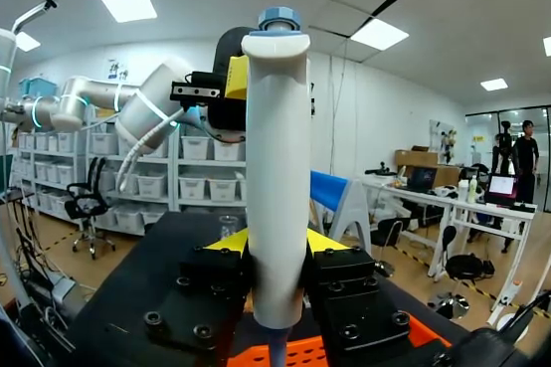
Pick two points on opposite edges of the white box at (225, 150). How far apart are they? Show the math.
Real span ≈ 24.9 cm
Edges: (214, 150), (238, 152)
Apparent span = √((238 − 214)² + (152 − 150)²) = 24 px
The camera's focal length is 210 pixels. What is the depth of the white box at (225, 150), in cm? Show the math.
Distance from the camera = focal length × real span ÷ apparent span = 210 × 24.9 ÷ 24 = 217.9 cm
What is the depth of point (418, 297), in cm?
107.7
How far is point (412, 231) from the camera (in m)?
2.390
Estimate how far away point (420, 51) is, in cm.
229.0
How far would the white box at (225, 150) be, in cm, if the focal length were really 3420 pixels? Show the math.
Distance from the camera = focal length × real span ÷ apparent span = 3420 × 24.9 ÷ 24 = 3548.2 cm
